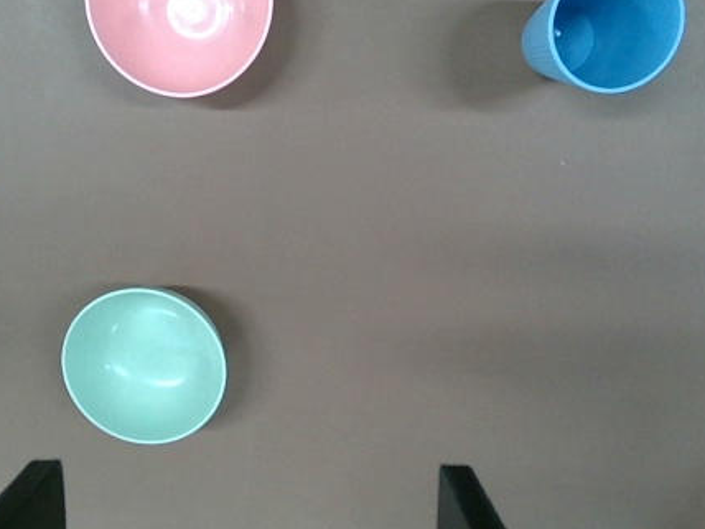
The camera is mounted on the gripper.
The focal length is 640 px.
which is deeper the spot at pixel column 644, row 63 or the spot at pixel column 483, row 30
The spot at pixel column 483, row 30

Give me the depth of the spot at pixel column 122, row 386. I need it in cm.
54.4 cm

What distance separates the spot at pixel column 480, row 42 from the camera? I need it in cm.
50.2 cm

Judging from the image, how far is the spot at pixel column 122, row 386 from the spot at pixel column 346, row 490? I need it in cm.
22.5 cm

Looking at this photo, what's the depth of the spot at pixel column 46, row 116? I need it in cm.
50.4 cm

